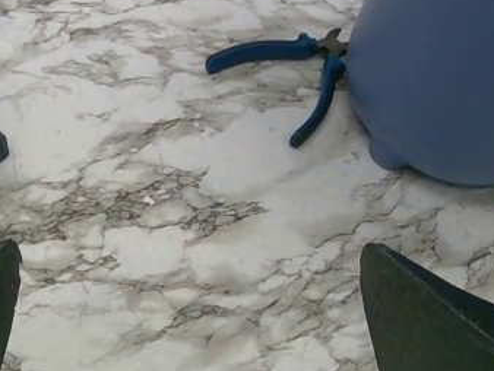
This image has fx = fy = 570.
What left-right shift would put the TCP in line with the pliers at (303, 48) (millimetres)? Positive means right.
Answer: +89
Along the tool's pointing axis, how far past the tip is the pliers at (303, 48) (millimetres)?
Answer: 356
